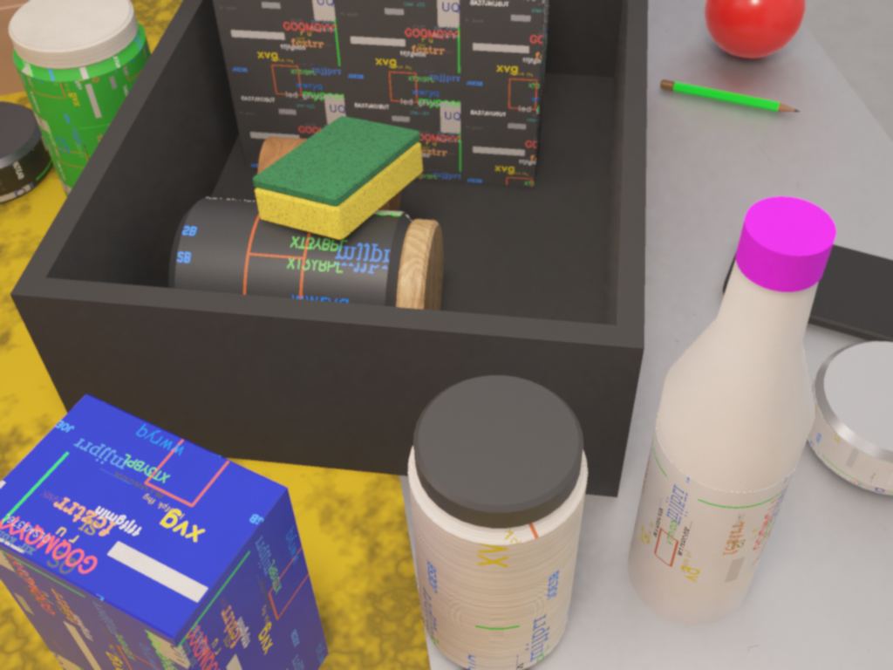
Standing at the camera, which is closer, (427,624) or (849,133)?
(427,624)

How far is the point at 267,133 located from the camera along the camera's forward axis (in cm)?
71.1

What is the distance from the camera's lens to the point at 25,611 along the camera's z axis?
43.0 centimetres

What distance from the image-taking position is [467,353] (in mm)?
477

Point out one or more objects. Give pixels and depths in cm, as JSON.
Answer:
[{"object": "bottle", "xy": [732, 423], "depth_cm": 38.9}, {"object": "jar", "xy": [496, 519], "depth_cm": 38.3}]

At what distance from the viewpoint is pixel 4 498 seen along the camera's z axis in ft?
1.267

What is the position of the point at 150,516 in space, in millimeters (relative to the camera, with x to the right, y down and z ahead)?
(-109, 67, 379)

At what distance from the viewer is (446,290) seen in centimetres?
64.9

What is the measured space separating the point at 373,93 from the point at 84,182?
8.26 inches

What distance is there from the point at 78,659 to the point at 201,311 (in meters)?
0.162

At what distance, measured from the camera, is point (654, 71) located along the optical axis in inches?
31.97

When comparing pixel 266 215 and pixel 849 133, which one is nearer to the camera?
pixel 266 215

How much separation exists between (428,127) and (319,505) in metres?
0.276

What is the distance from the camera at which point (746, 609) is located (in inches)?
19.76

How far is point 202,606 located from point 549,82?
555mm

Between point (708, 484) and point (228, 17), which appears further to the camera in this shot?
point (228, 17)

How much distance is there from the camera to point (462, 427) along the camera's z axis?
1.326 feet

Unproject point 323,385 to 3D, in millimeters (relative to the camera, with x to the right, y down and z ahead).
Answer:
(-61, 25, 509)
